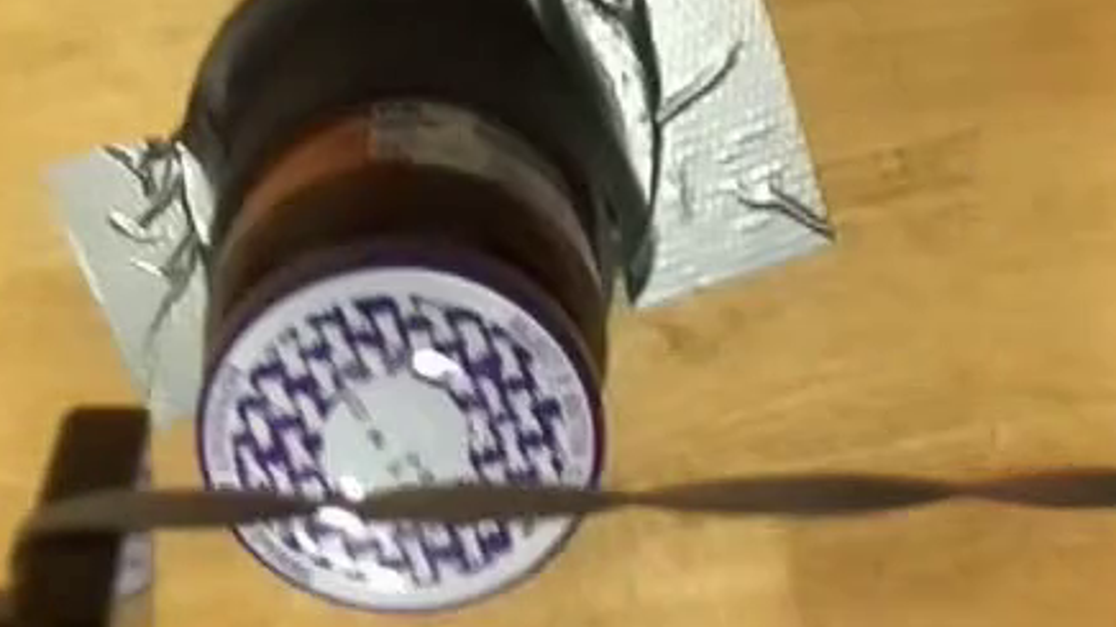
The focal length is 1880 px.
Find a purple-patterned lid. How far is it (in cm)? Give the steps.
Location: (403, 380)
Endpoints: (200, 437), (597, 437)
Span in the image = 597 - 200 = 397 px
Actual span ~ 6.2 cm
Depth = focal length * actual span / span in the image = 1880 * 6.2 / 397 = 29.4 cm
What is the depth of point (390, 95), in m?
0.34
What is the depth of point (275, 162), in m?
0.33
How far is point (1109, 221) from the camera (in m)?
0.42
